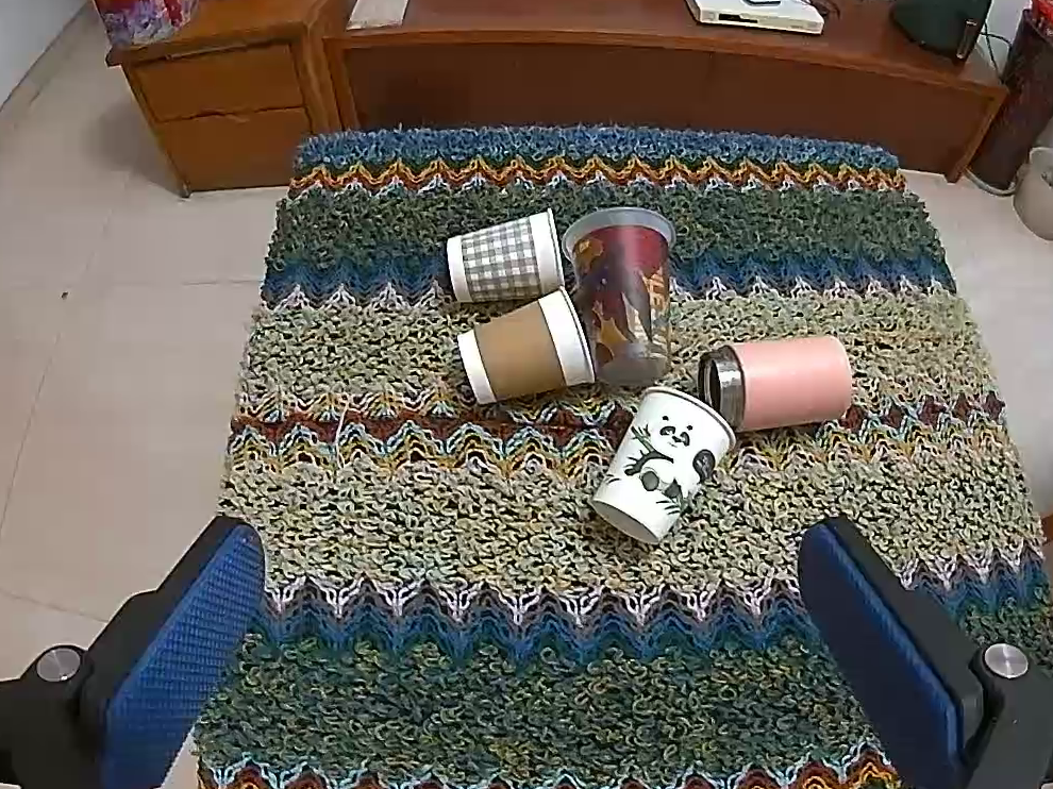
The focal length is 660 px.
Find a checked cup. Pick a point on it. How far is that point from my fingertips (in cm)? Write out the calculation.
Where the fingertips would meet: pixel (524, 508), depth ≈ 13.1 cm
Checked cup: pixel (504, 255), depth ≈ 48.8 cm
Ahead = object depth − fingertip depth = 48.8 − 13.1 = 35.7 cm
Right of the fingertips ≈ -1.5 cm
Down from the fingertips ≈ -9.6 cm
Distance = √(ahead² + right² + down²) = √(35.7² + (-1.5)² + (-9.6)²) = 37.0 cm
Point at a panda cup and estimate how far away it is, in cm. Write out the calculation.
Position in the image: (664, 463)
Edge pixels: (618, 445), (701, 487)
Size in the image = √((701 − 618)² + (487 − 445)²) = 93 px
Physical size ≈ 6.0 cm
Distance = focal length × physical size / size in the image = 660 × 6.0 / 93 = 42.6 cm
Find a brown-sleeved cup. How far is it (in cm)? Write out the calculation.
Position in the image: (525, 349)
Edge pixels: (467, 374), (582, 334)
Size in the image = √((582 − 467)² + (374 − 334)²) = 122 px
Physical size ≈ 8.2 cm
Distance = focal length × physical size / size in the image = 660 × 8.2 / 122 = 44.4 cm
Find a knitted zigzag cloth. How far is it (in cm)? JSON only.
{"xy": [523, 638], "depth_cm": 39.1}
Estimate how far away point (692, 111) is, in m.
1.455
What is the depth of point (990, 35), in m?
1.406
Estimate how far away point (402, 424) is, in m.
0.469
